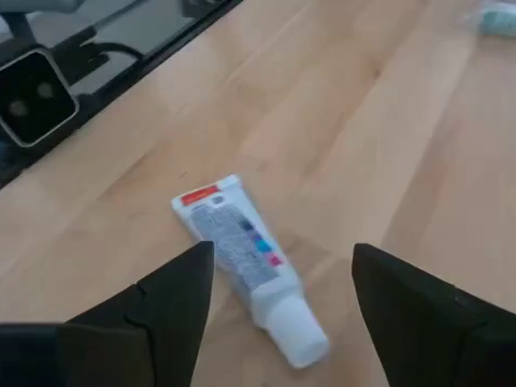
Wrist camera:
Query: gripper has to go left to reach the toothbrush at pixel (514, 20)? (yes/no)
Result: no
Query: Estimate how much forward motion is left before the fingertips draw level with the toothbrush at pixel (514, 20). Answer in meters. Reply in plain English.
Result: For the fingertips to be even with the toothbrush at pixel (514, 20), the arm must advance 0.172 meters.
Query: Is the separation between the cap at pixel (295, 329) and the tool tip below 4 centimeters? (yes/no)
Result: yes
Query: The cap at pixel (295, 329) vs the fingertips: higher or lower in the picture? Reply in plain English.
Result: In the picture, the cap at pixel (295, 329) appears lower than the fingertips.
